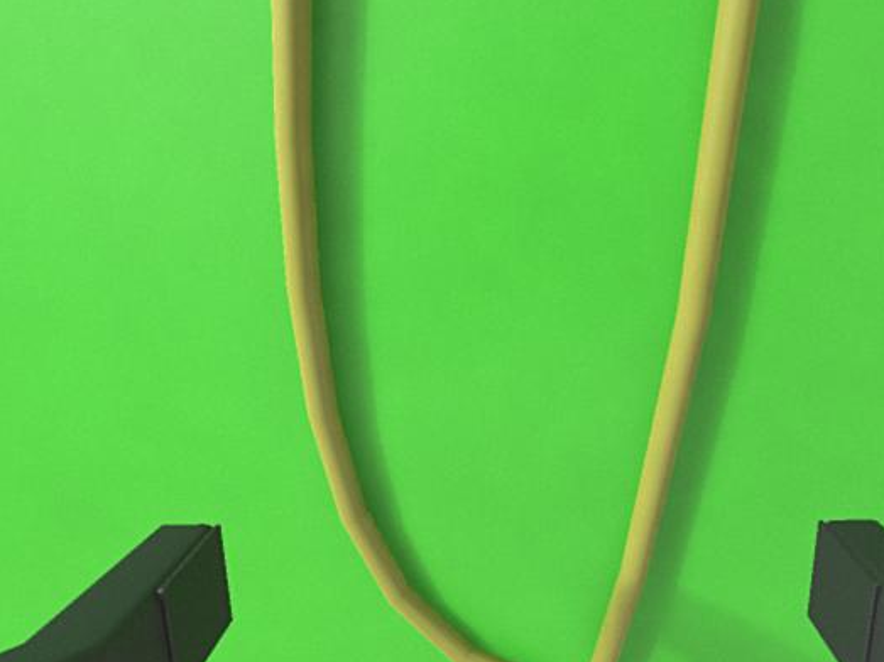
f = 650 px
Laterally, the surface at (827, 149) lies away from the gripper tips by 0.057 m to the right.
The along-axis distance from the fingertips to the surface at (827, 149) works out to 0.033 m.
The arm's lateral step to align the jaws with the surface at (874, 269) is 0.071 m to the right.
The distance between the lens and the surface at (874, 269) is 0.130 m.
